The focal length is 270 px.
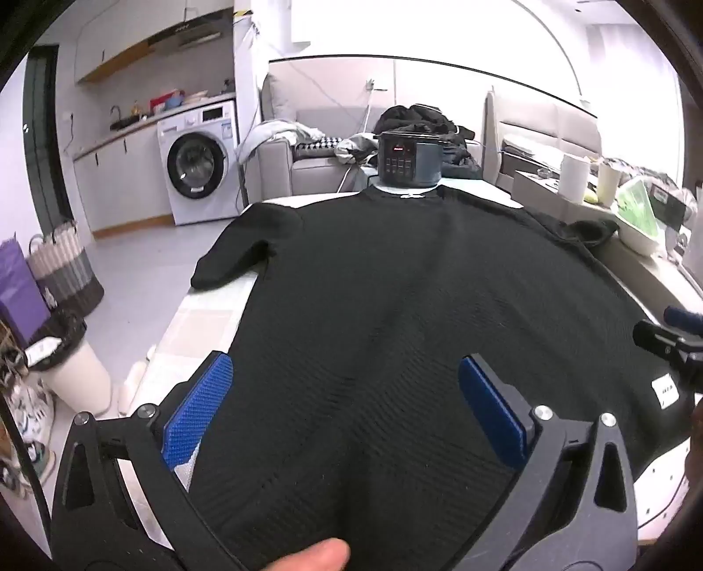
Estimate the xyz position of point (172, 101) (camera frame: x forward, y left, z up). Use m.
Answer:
(1.787, 1.664, 1.706)

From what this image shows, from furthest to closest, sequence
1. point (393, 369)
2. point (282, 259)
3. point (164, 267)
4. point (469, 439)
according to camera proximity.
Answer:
point (164, 267)
point (282, 259)
point (393, 369)
point (469, 439)

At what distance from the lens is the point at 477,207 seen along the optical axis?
601 mm

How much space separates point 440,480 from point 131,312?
1.736m

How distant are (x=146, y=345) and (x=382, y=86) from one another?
2.595 m

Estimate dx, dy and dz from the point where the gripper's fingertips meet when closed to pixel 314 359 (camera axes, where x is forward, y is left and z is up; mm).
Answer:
(111, 28, -39)

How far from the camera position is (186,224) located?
219.1 centimetres

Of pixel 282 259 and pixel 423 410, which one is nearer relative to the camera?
pixel 423 410

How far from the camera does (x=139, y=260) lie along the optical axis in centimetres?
175.7

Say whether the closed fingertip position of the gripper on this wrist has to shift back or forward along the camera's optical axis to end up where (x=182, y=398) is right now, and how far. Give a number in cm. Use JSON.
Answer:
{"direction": "back", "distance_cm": 5.8}

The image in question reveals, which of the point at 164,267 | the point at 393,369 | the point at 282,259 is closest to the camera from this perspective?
the point at 393,369

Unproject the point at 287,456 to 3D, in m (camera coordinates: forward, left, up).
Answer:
(0.160, 0.041, -0.126)

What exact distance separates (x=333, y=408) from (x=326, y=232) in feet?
1.102

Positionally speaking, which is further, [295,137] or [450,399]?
[295,137]

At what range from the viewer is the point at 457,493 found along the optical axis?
129 mm

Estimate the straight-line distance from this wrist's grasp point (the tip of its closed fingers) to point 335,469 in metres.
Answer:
0.099

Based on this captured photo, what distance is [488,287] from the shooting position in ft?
1.071

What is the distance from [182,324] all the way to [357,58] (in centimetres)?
257.8

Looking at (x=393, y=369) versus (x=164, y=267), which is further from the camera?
(x=164, y=267)

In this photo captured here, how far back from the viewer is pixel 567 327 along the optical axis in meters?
0.246

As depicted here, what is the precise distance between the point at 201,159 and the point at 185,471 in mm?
2347

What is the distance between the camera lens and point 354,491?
0.139m

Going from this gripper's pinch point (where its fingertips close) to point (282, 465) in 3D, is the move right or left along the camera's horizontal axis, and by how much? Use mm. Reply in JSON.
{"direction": "left", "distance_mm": 44}

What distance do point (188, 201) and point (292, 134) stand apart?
42.39 inches

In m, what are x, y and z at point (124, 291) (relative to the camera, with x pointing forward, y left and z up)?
(1.410, 1.523, -0.085)

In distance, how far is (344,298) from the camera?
0.318 metres

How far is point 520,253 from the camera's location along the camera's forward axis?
40.4 centimetres
